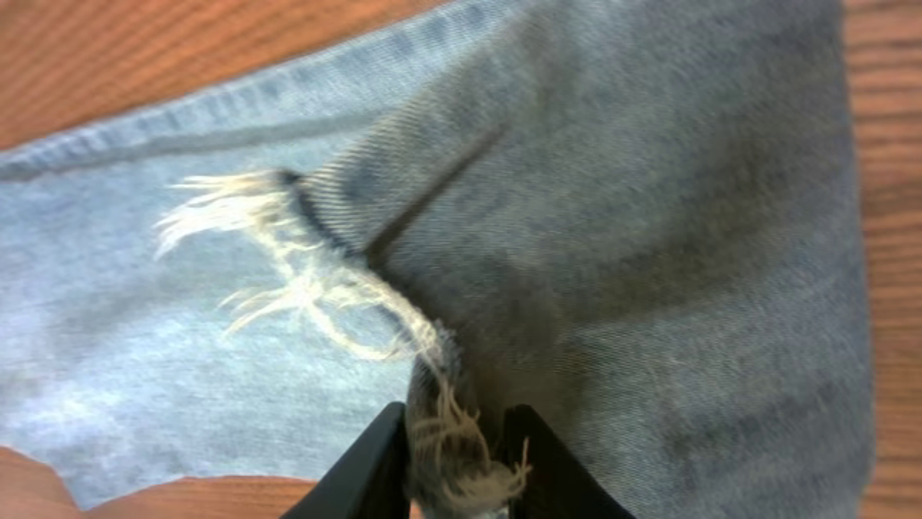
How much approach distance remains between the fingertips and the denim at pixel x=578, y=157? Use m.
Around 0.076 m forward.
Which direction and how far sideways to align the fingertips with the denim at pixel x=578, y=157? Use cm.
Roughly 3.8 cm to the right for the denim at pixel x=578, y=157.
